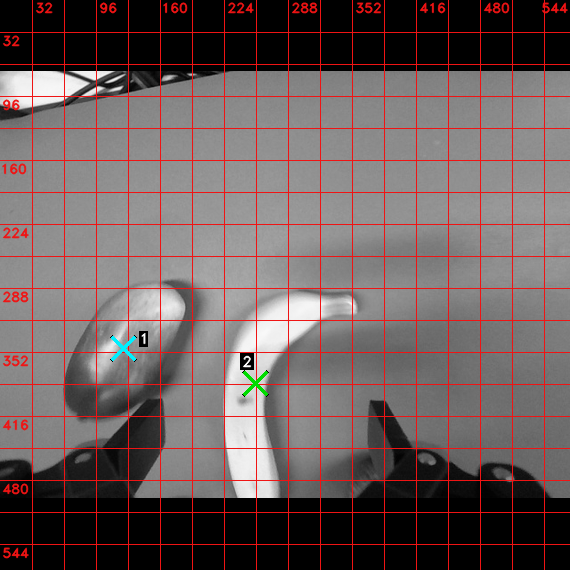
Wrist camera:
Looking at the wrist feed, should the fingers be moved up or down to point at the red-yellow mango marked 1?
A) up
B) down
A
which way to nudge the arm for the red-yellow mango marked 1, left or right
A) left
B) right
A
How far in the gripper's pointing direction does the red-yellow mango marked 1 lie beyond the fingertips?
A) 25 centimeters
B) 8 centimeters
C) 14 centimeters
B
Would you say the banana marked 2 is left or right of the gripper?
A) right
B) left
B
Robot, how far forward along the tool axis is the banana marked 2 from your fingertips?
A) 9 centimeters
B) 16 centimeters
A
